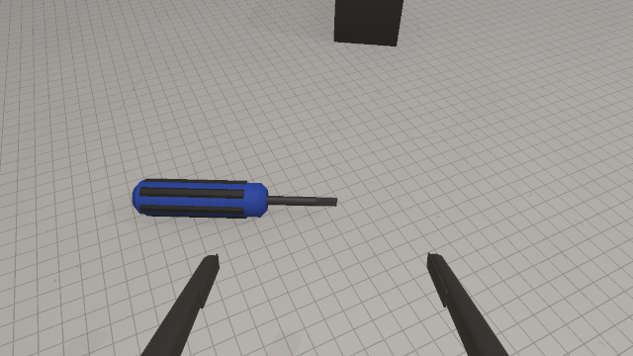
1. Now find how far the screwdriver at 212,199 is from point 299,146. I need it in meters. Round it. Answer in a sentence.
The distance of point 299,146 from the screwdriver at 212,199 is about 0.07 meters.
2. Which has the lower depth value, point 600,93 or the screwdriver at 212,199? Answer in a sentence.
Out of point 600,93 and the screwdriver at 212,199, closest to the camera is the screwdriver at 212,199.
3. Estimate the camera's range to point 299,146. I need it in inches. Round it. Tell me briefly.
Looking through the camera, point 299,146 is about 10 inches away.
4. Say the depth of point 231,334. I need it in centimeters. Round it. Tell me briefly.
In camera coordinates, point 231,334 has a depth of 17 centimeters.
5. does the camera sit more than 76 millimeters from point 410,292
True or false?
true
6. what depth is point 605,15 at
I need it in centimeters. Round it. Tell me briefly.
Measured from the camera, point 605,15 is 37 centimeters away.
